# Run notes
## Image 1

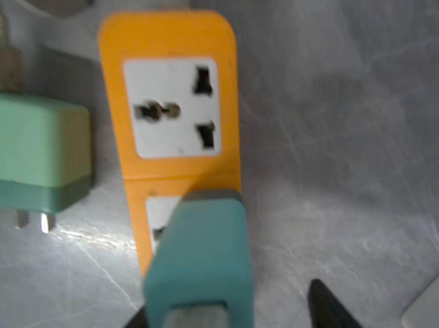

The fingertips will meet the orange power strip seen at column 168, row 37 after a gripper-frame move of 25 mm left, 97 mm up and 22 mm forward.
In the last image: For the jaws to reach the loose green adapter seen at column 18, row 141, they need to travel 93 mm left, 62 mm up and 19 mm forward.
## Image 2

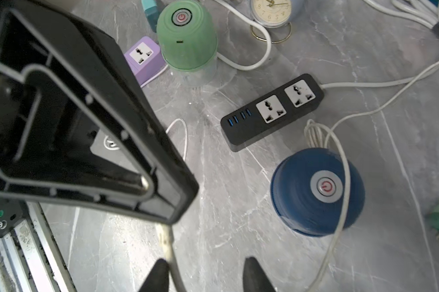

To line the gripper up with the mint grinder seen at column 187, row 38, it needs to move 20 mm left.
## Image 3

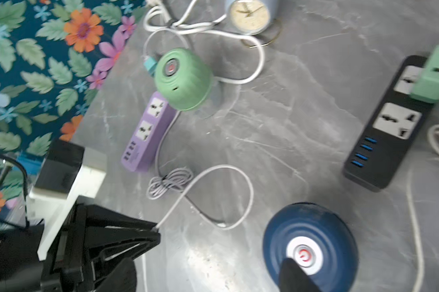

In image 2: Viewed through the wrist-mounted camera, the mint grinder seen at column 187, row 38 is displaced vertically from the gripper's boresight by 70 mm up.
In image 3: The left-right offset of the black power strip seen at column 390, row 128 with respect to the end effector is 222 mm right.
